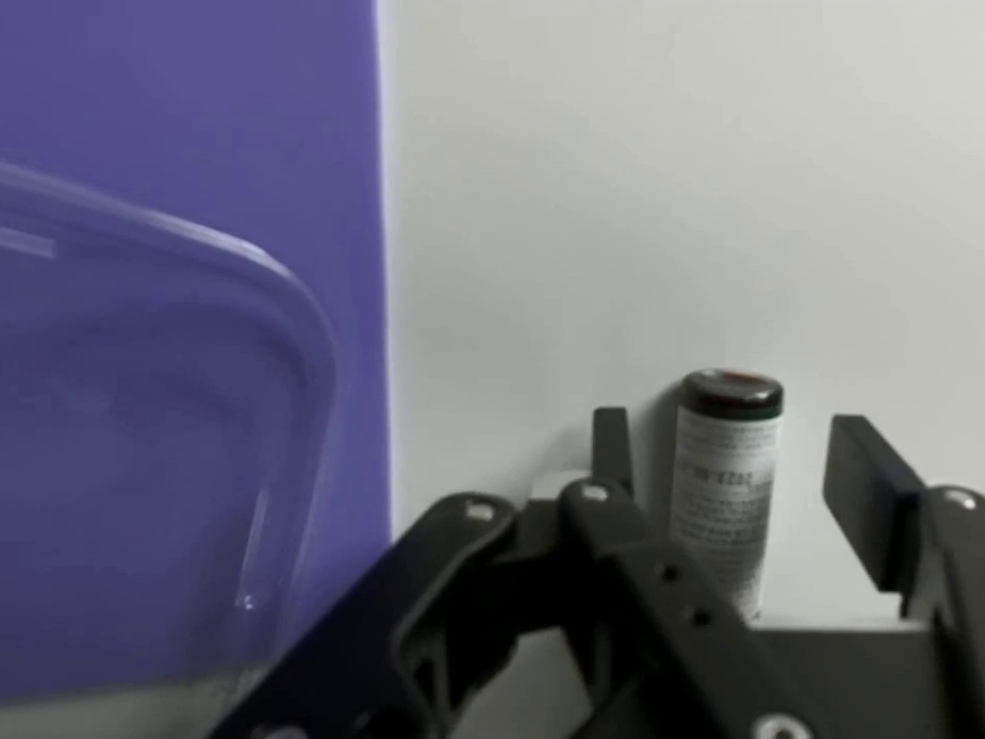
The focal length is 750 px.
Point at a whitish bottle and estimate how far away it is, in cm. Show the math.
Position in the image: (725, 480)
Edge pixels: (671, 487), (772, 500)
Apparent size = √((772 - 671)² + (500 - 487)²) = 102 px
Actual size ≈ 2.4 cm
Depth = focal length × actual size / apparent size = 750 × 2.4 / 102 = 17.6 cm
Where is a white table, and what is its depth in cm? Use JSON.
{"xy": [859, 205], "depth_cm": 19.0}
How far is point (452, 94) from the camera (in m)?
0.154
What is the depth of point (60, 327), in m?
0.142
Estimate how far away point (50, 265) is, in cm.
13.9
